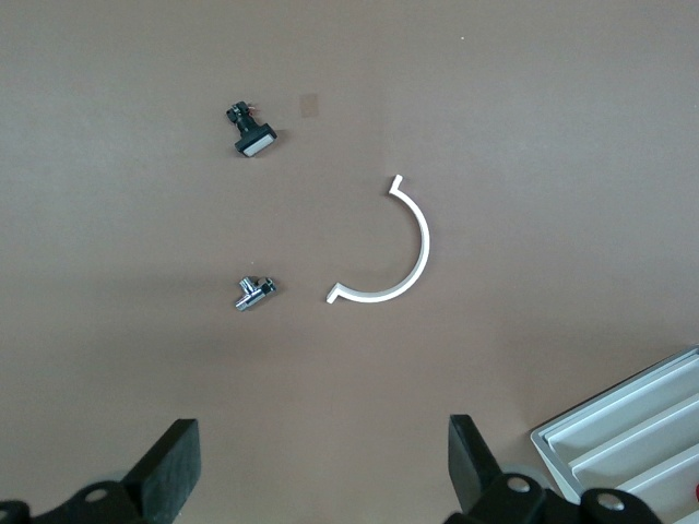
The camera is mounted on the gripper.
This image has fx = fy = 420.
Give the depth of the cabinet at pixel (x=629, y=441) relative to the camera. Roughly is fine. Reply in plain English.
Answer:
The cabinet at pixel (x=629, y=441) sits about 532mm away.
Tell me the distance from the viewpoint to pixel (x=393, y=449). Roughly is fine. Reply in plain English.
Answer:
Looks like 629mm.
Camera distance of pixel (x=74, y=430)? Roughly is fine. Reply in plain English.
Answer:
Roughly 618mm from the viewpoint.
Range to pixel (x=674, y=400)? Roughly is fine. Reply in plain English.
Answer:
Pixel (x=674, y=400) sits about 578mm away.
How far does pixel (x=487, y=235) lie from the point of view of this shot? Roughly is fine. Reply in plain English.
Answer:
Looks like 579mm.
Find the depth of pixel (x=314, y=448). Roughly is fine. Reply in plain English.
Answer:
That's 627mm.
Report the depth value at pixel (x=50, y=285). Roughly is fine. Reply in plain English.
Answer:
Roughly 585mm from the viewpoint.
